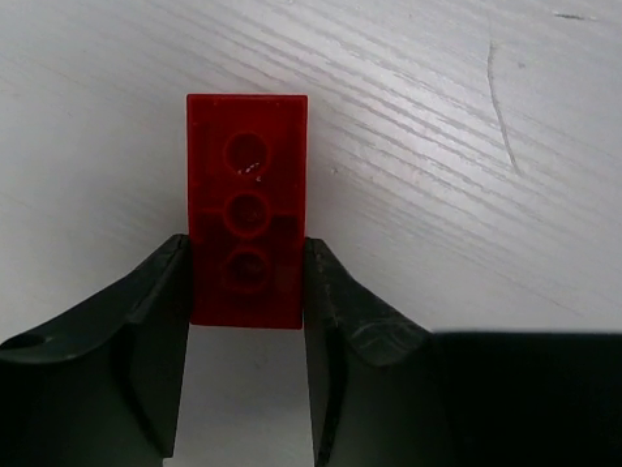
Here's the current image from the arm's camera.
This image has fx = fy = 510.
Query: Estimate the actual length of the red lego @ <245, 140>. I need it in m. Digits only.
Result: 0.062
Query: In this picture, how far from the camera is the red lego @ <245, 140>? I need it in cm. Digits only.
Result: 13.2
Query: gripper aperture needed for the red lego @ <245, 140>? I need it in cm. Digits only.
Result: 3.1
